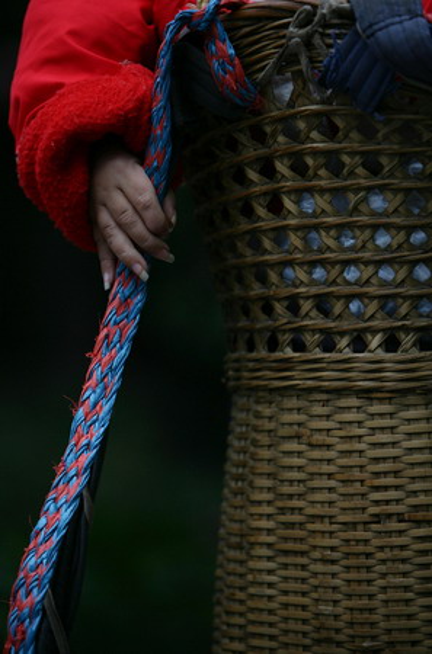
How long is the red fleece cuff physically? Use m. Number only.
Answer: 0.15
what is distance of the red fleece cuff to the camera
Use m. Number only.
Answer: 1.45
